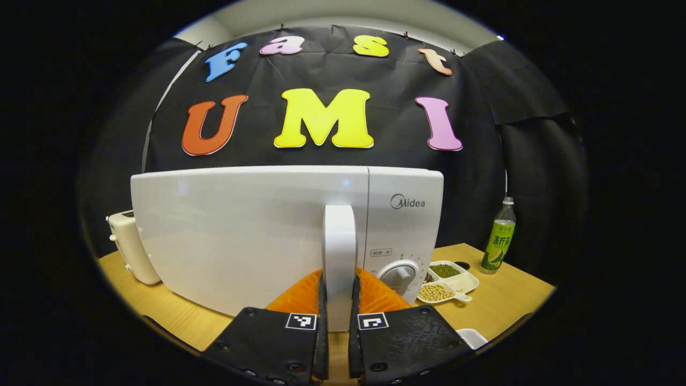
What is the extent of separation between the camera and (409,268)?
0.134m

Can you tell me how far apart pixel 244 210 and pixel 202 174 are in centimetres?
5.5

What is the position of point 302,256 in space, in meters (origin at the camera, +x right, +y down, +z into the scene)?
(-0.030, 0.055, 0.126)

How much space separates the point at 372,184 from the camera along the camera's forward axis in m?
0.126

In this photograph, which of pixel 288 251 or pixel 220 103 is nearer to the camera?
pixel 288 251

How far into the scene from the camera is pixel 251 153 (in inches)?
20.29

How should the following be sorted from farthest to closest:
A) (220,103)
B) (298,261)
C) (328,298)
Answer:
(220,103) > (298,261) > (328,298)

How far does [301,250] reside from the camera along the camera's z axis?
0.412 ft

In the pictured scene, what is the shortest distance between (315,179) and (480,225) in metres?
0.738

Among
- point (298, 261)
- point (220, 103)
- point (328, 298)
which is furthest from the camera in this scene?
point (220, 103)

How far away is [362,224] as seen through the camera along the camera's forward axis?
0.128 metres

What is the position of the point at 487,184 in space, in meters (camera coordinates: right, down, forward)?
(0.613, -0.051, 0.515)

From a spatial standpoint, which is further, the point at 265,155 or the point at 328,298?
the point at 265,155

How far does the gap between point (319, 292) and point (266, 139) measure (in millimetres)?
567

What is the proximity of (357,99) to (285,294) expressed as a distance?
0.661 m

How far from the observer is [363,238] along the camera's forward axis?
130 millimetres

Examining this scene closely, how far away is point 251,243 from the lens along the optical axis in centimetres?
12.1

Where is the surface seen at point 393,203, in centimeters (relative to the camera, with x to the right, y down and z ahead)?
(4.2, 0.8, 12.9)

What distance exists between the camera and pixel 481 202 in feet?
1.705

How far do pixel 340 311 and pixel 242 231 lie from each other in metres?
0.108

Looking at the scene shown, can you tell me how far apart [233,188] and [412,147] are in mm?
557

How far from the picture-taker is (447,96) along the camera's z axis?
1.655 feet

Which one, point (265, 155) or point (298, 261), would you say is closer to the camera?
point (298, 261)
